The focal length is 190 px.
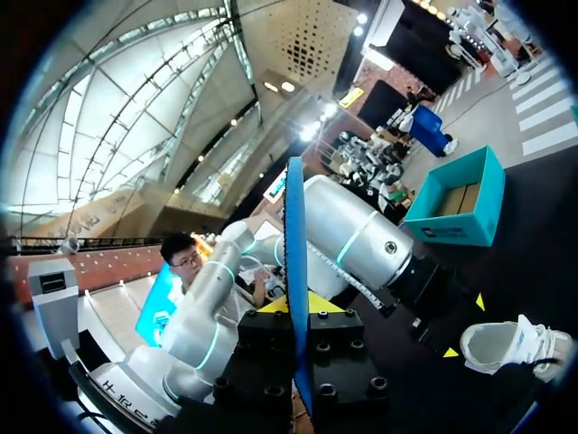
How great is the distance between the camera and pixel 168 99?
3184 millimetres

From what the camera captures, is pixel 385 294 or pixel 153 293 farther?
pixel 153 293

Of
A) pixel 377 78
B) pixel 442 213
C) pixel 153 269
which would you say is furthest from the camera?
pixel 377 78

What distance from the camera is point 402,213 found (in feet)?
5.812

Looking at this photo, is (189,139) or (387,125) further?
(387,125)

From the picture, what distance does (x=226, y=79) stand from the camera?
13.408 feet

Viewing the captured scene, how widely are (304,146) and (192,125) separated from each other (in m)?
3.902

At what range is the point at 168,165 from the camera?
14.207 feet

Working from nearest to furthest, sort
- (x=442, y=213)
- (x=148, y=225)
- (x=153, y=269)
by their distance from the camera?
(x=442, y=213) → (x=153, y=269) → (x=148, y=225)

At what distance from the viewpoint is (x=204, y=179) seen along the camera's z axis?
5.714 meters

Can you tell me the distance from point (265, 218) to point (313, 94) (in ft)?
15.711

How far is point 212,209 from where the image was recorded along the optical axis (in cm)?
664.8

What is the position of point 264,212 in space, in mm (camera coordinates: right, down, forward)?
(-1377, -383, 6879)

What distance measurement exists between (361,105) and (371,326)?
670.5 centimetres

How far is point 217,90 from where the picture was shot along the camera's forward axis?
162.83 inches

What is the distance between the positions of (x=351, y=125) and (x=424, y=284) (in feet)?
21.385

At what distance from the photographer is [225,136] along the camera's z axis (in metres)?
5.353

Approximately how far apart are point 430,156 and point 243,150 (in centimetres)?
594.1

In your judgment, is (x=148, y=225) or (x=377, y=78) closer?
(x=148, y=225)

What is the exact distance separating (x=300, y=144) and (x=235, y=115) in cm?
254.9

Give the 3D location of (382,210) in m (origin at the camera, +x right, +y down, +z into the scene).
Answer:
(0.801, -0.122, 1.771)

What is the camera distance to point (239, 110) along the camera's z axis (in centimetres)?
533.6

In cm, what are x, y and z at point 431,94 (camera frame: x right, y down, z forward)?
(437.7, -432.7, 420.2)
